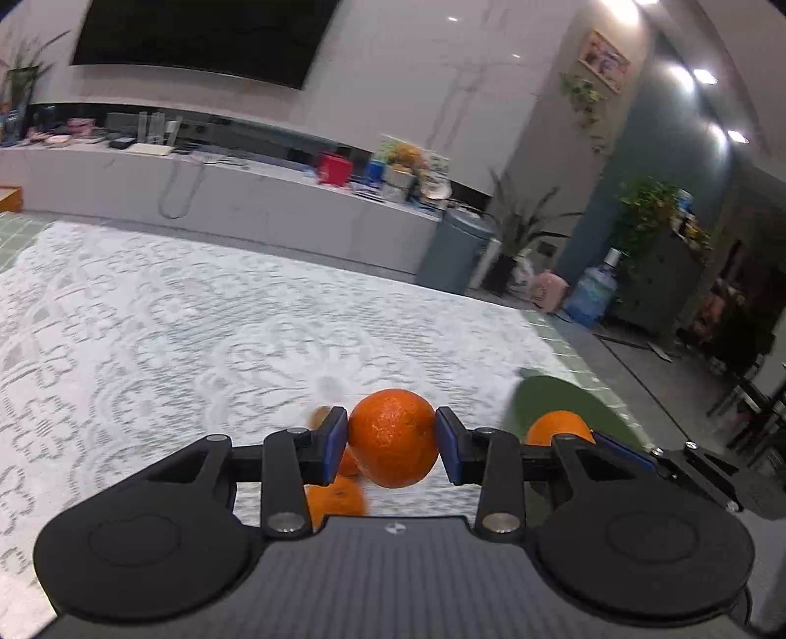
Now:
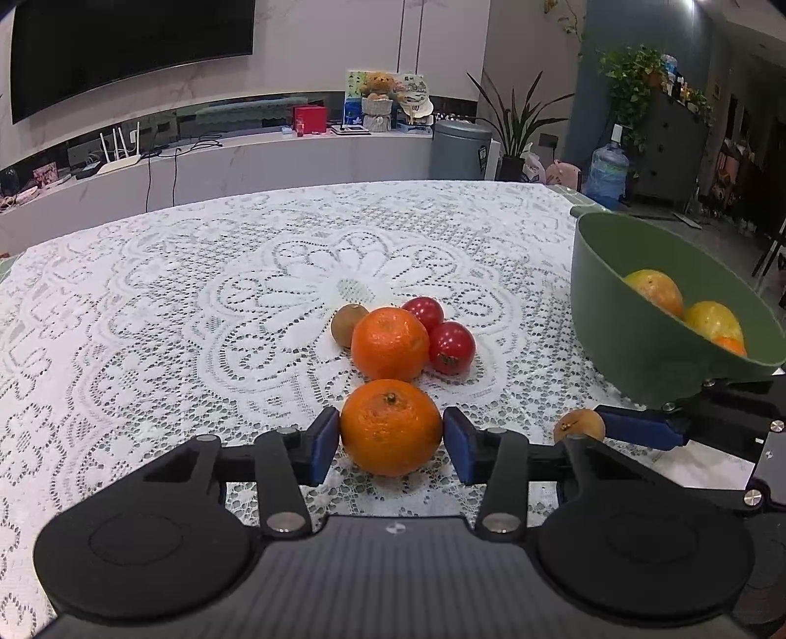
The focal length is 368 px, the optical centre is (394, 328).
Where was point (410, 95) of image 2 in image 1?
[431, 175]
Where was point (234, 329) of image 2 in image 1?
[236, 394]
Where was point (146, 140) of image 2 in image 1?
[180, 135]
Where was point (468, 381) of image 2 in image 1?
[398, 484]
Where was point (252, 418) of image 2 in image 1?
hidden
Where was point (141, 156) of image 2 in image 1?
[172, 149]
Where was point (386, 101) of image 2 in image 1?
[407, 175]
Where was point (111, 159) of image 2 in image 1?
[144, 140]
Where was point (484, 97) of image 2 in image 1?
[499, 195]
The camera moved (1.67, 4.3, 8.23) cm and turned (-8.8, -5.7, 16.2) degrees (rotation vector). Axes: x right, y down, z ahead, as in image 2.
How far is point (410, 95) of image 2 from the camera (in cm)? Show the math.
Same point in image 1: (431, 175)
Lens distortion: too large to triangulate
Depth: about 151.9 cm
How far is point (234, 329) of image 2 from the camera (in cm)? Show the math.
Same point in image 1: (236, 394)
Lens distortion: too large to triangulate
Depth: about 23.8 cm
